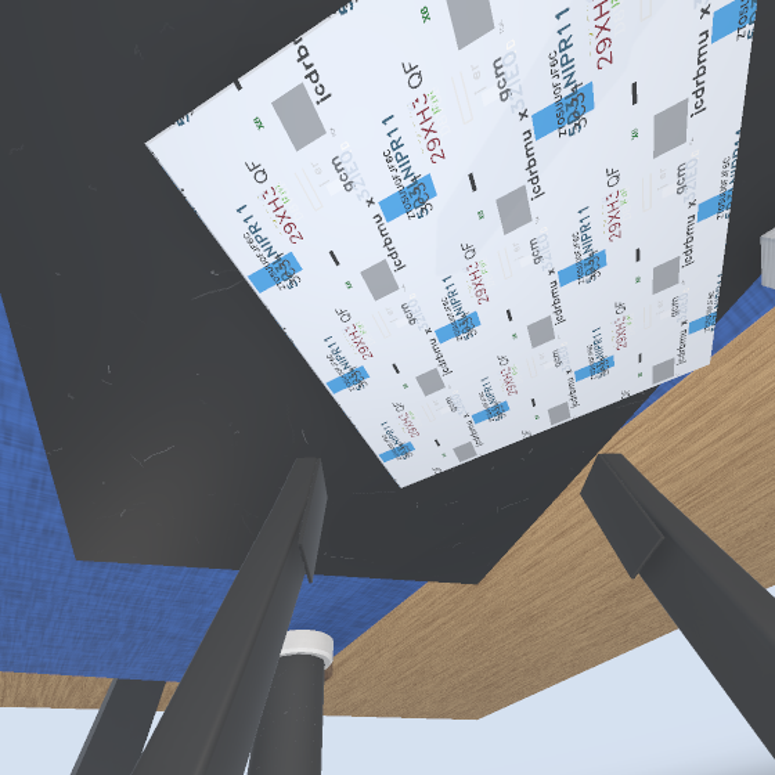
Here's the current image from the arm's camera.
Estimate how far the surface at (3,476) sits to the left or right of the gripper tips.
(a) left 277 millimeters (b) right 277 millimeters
(a) left 277 millimeters
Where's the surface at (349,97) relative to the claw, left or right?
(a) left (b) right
(a) left
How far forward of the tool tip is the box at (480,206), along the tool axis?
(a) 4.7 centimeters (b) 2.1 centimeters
(a) 4.7 centimeters
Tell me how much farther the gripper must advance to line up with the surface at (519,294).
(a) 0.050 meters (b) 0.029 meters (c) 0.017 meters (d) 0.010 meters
(a) 0.050 meters
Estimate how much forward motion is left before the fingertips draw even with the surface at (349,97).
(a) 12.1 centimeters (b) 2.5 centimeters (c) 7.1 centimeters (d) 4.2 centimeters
(d) 4.2 centimeters
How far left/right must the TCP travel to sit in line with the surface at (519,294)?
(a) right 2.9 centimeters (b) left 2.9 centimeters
(a) right 2.9 centimeters
